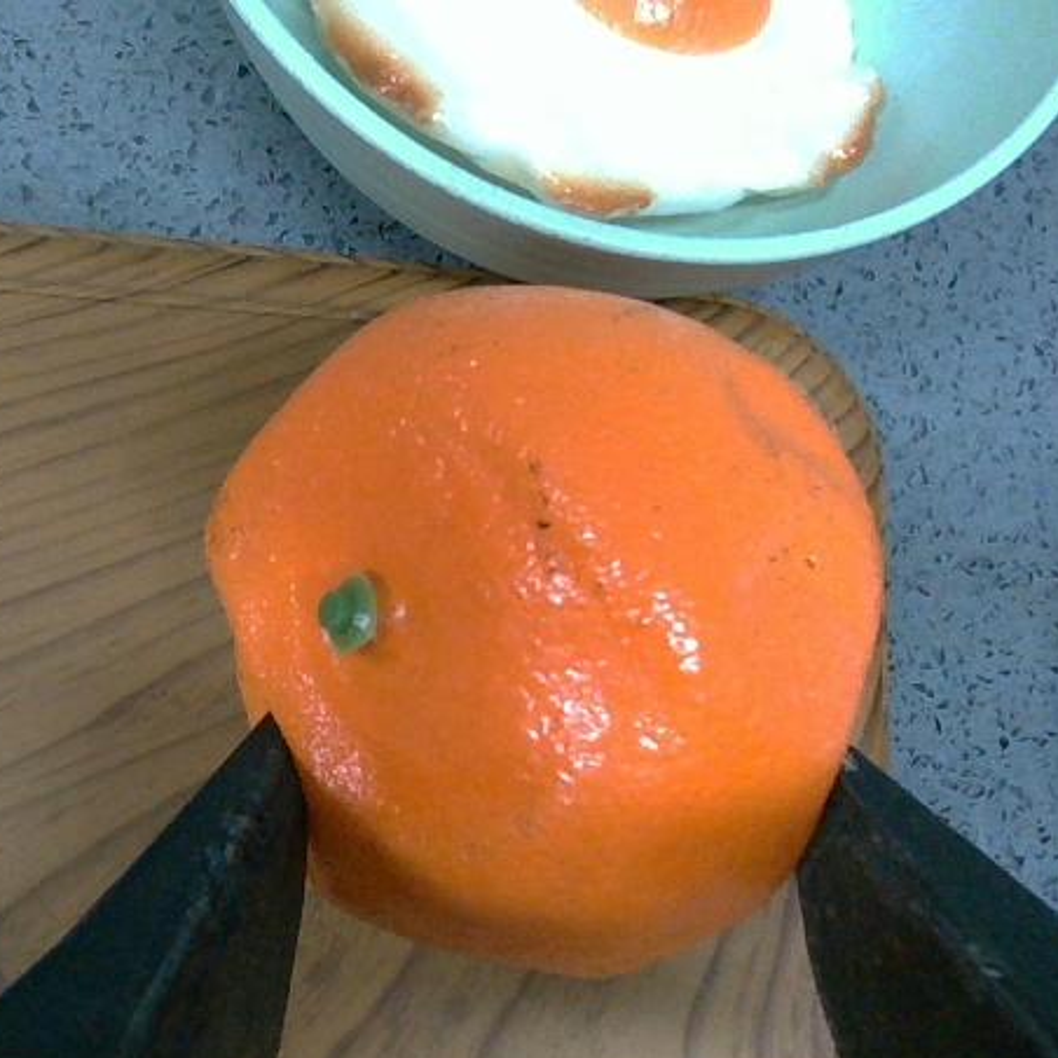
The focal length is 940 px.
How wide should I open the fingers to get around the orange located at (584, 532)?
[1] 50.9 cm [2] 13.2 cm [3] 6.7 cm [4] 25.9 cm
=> [3] 6.7 cm
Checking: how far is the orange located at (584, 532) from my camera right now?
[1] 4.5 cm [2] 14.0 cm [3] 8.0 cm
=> [3] 8.0 cm
